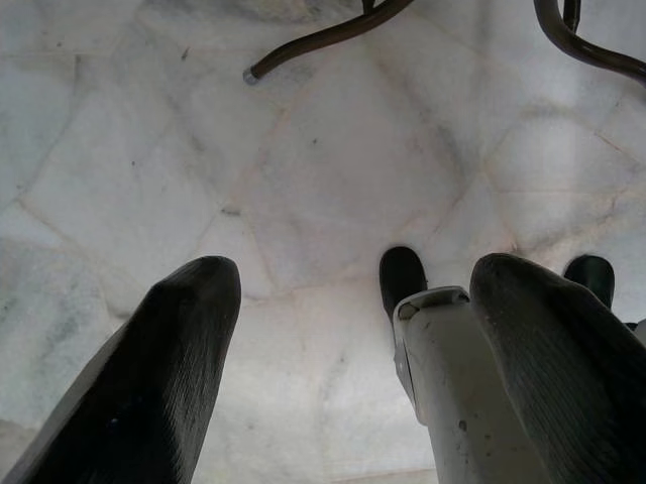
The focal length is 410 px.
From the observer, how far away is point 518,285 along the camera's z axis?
8.3 centimetres

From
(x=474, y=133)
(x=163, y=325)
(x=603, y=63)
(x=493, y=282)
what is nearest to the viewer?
(x=163, y=325)

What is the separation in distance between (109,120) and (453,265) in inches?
25.08

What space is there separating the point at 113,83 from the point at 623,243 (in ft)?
2.885

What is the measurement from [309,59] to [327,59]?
3.0 cm

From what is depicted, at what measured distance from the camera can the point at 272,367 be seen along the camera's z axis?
684 millimetres

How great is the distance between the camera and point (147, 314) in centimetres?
6.7

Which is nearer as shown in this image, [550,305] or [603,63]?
[550,305]

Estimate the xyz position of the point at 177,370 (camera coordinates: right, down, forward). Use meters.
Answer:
(-0.024, 0.020, 0.065)

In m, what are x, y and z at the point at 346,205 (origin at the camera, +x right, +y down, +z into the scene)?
(0.031, -0.060, 0.670)

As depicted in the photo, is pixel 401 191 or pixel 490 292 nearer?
pixel 490 292

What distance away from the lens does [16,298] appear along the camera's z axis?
73.6 centimetres

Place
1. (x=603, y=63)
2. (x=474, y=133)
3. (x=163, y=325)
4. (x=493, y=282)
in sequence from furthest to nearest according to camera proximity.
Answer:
(x=474, y=133)
(x=603, y=63)
(x=493, y=282)
(x=163, y=325)

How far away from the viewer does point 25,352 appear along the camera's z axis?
73.5 centimetres

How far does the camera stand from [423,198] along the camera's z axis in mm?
659

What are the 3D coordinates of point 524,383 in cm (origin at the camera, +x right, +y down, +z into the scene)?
(3.8, 2.8, 8.0)

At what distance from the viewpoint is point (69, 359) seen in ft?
2.384

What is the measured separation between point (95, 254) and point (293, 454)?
0.485 m

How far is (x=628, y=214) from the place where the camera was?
2.061 ft

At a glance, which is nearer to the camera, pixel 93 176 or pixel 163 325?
pixel 163 325

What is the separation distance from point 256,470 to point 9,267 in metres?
0.569

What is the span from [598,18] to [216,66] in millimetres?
612

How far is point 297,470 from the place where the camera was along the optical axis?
684mm
